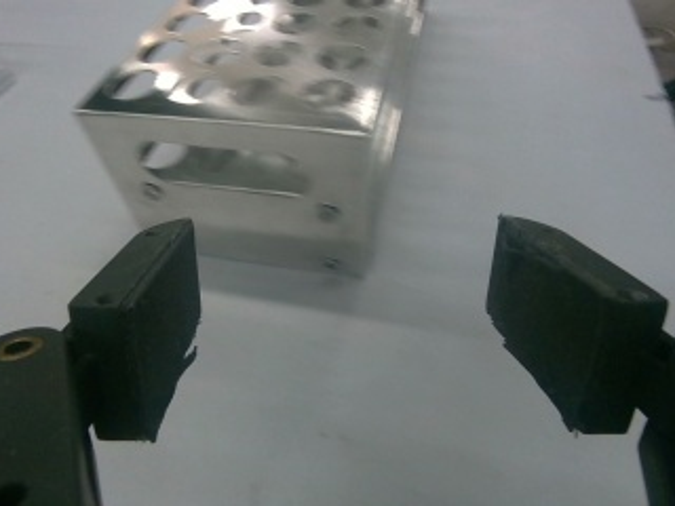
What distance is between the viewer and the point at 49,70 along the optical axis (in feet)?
1.042

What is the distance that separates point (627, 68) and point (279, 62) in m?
0.232

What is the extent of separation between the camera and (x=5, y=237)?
217 millimetres

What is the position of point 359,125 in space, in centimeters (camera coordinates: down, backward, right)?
(-3.9, -14.1, 0.7)

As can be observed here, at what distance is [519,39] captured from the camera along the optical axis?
1.021ft

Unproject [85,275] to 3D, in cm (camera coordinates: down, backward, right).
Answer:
(1.0, -20.0, -11.4)

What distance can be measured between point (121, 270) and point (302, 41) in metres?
0.128

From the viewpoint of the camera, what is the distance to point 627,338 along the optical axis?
0.073m

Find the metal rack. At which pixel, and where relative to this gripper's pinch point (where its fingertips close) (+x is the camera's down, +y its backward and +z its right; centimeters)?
(260,127), offset (-4.6, -2.9, -2.6)

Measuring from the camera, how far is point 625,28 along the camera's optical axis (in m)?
0.312

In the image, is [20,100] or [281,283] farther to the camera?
[20,100]

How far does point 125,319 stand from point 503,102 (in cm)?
25.8

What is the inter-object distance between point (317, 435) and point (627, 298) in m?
0.111

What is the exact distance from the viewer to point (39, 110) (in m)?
0.287

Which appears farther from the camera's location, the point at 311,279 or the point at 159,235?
the point at 311,279

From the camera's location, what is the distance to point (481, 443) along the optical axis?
15.1cm

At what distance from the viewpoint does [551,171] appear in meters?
0.230

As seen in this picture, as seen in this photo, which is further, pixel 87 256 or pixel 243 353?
pixel 87 256
